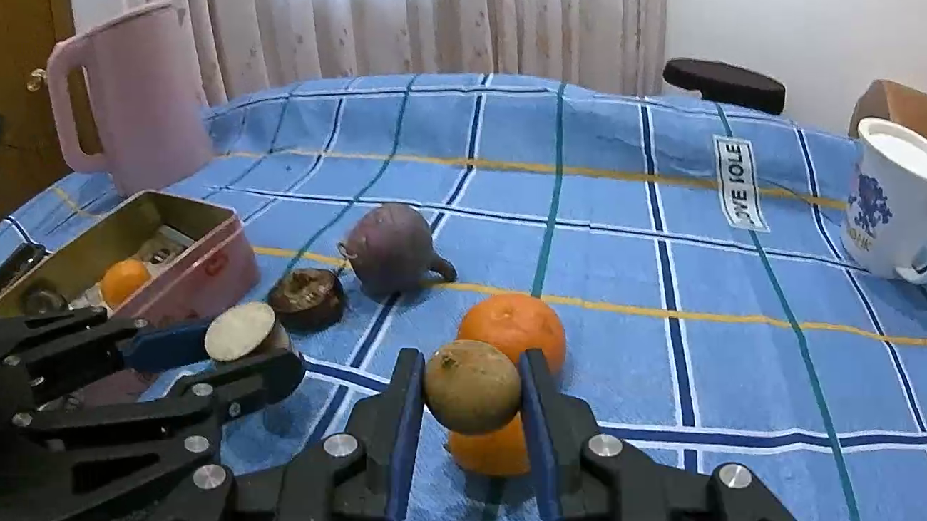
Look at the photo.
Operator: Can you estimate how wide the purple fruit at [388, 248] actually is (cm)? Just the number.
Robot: 4.6
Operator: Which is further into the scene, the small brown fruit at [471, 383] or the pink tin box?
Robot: pink tin box
